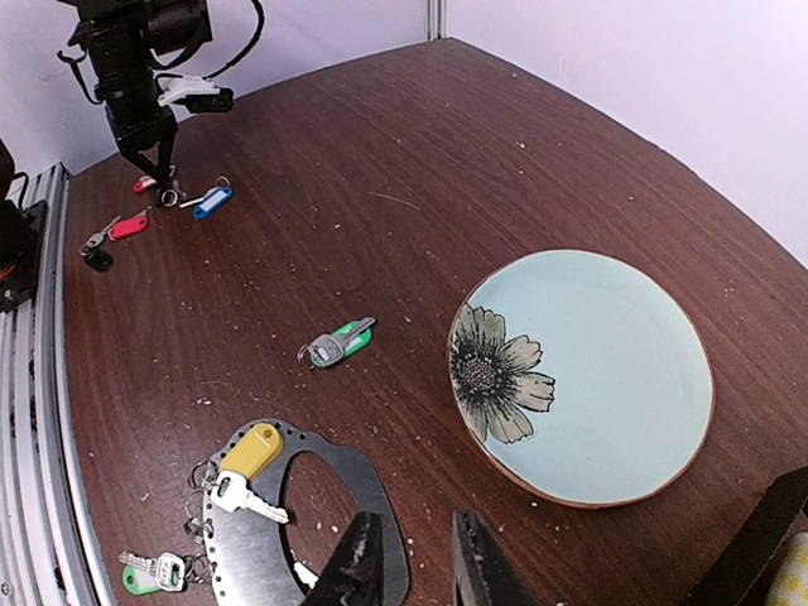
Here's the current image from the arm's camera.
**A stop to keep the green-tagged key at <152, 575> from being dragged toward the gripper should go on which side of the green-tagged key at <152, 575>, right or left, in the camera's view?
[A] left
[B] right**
[B]

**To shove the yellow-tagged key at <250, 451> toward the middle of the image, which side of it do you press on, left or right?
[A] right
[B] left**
[B]

